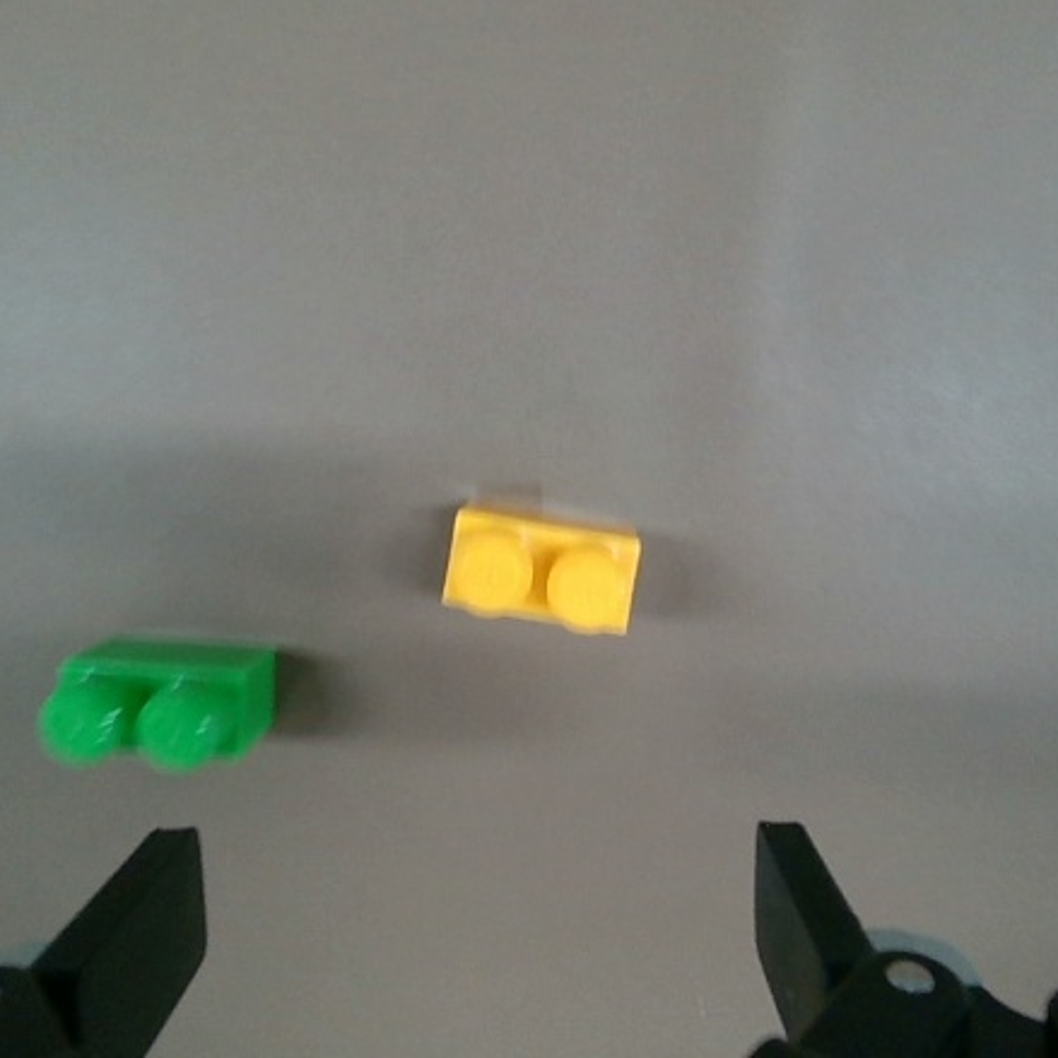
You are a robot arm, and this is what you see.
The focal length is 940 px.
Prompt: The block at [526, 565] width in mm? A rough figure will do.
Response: 34 millimetres.

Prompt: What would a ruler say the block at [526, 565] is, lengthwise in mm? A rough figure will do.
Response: 59 millimetres.

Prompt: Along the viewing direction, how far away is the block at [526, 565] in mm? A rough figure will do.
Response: 301 millimetres.

